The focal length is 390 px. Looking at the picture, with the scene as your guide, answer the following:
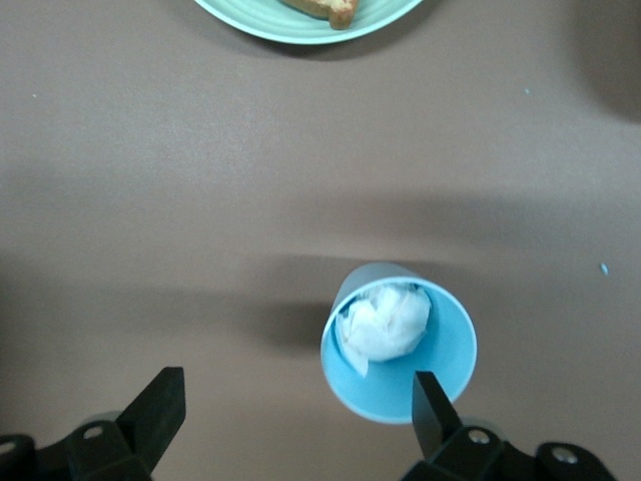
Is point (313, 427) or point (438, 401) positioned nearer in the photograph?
point (438, 401)

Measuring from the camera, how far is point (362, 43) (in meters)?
0.245

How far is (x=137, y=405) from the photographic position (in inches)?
4.74

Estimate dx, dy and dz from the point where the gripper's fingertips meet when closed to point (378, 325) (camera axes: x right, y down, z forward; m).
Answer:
(0.042, -0.016, 0.061)

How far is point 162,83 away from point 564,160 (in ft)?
0.882

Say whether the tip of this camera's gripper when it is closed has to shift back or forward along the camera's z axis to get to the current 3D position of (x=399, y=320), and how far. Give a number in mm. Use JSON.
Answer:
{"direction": "forward", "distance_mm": 63}

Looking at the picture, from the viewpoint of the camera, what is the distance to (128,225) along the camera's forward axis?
0.267 metres

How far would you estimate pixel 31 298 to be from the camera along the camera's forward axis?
27.7 cm

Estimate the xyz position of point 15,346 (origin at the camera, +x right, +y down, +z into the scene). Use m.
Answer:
(-0.227, 0.075, 0.283)

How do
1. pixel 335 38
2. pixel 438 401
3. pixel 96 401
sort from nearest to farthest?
pixel 438 401 < pixel 335 38 < pixel 96 401

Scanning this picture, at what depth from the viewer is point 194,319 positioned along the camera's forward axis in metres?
0.278

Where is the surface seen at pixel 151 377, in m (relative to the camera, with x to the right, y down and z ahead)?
(-0.128, 0.098, 0.287)

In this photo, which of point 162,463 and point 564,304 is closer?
point 564,304

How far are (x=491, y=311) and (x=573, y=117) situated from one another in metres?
0.139

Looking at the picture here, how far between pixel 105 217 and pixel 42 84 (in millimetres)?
93

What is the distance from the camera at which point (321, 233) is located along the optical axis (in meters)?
0.266

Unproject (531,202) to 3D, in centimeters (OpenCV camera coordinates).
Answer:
(14.0, -2.8, 26.1)

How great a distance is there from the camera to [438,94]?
24.9 centimetres

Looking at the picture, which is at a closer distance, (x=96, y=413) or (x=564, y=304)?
(x=564, y=304)

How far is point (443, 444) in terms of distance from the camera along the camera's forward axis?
0.365 feet

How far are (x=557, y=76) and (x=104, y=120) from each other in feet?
0.971

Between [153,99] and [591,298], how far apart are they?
0.329 m

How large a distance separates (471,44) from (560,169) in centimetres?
10.1

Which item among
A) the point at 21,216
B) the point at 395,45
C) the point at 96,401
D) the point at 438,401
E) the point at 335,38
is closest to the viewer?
the point at 438,401

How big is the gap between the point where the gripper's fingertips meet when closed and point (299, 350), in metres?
0.118

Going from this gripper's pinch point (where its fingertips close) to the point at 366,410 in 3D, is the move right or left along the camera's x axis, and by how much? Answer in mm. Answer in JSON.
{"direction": "right", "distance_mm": 32}

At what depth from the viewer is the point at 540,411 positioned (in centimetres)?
28.7
